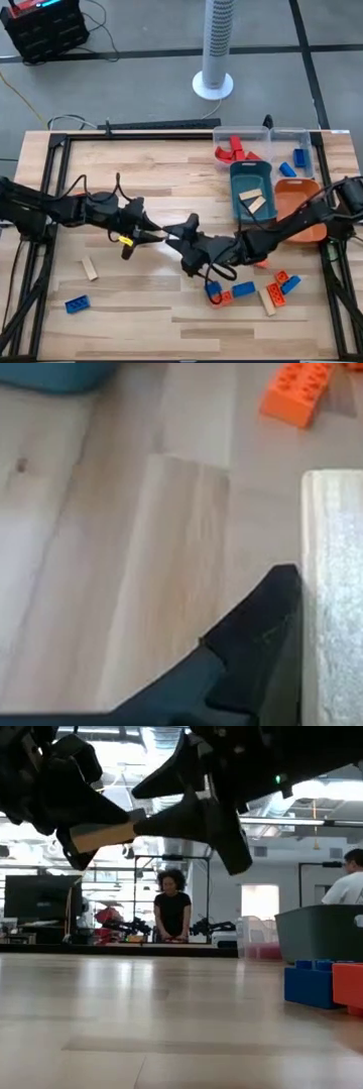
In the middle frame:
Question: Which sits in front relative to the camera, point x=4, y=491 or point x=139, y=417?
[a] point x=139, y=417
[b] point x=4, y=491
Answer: [b] point x=4, y=491

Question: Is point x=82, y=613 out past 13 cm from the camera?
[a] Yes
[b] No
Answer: [a] Yes

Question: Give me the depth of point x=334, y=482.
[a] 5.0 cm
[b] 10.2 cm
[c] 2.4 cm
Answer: [b] 10.2 cm

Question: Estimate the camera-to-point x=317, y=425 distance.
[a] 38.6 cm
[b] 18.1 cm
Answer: [a] 38.6 cm

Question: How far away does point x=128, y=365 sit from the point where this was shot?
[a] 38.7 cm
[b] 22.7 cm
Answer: [a] 38.7 cm

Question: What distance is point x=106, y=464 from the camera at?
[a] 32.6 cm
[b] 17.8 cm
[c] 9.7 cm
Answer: [a] 32.6 cm

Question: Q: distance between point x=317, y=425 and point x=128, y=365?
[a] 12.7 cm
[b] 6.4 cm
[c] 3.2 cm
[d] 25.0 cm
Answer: [a] 12.7 cm

